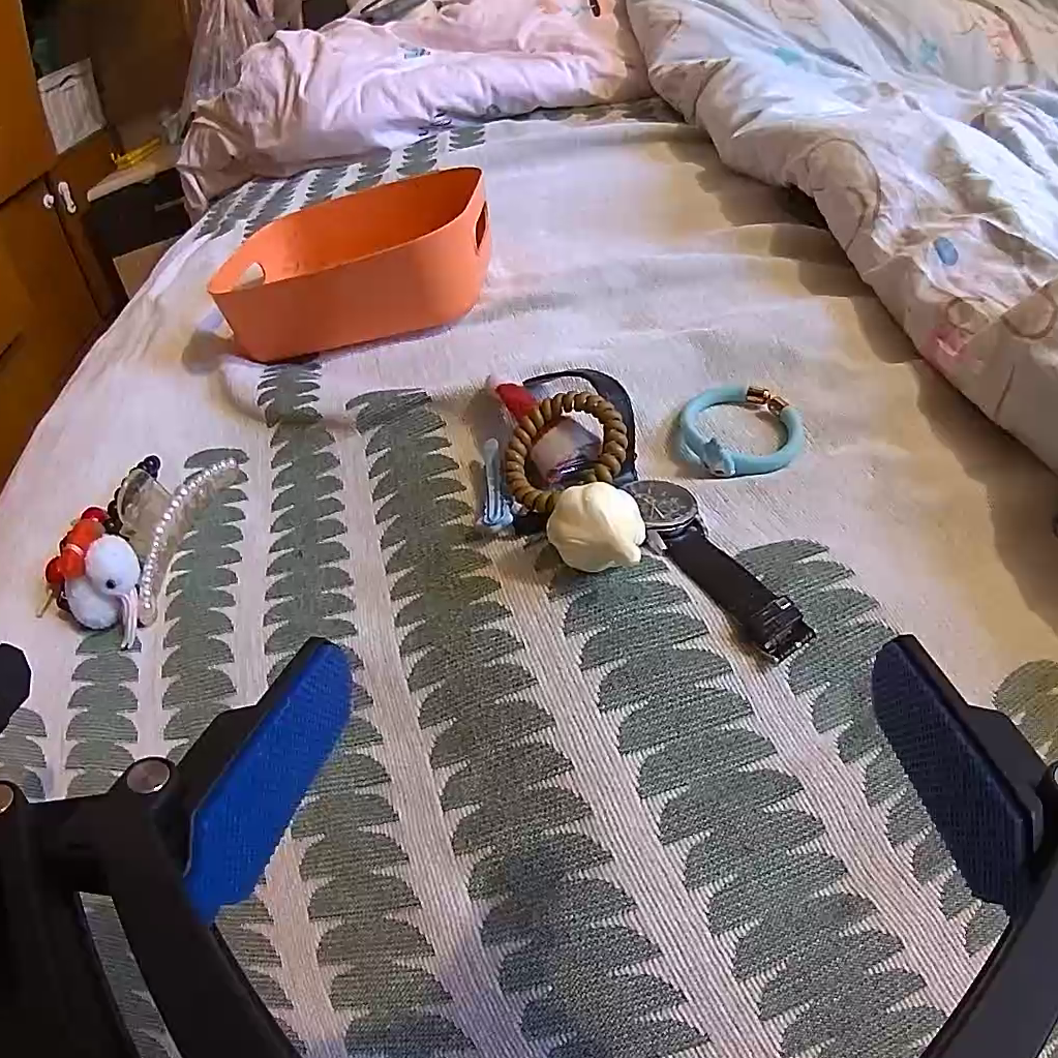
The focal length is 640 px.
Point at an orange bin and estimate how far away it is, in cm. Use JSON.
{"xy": [394, 259], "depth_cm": 35.3}
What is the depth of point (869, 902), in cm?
15.0
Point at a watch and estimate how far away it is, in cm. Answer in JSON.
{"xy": [762, 613], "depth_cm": 22.0}
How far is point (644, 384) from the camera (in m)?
0.339
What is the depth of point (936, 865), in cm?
15.5
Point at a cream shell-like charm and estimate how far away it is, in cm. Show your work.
Pixel: (596, 530)
Endpoints: (546, 535), (642, 519)
Size in the image = √((642 − 546)² + (535 − 519)²) = 97 px
Real size ≈ 3.5 cm
Distance = focal length × real size ÷ size in the image = 640 × 3.5 ÷ 97 = 23.1 cm
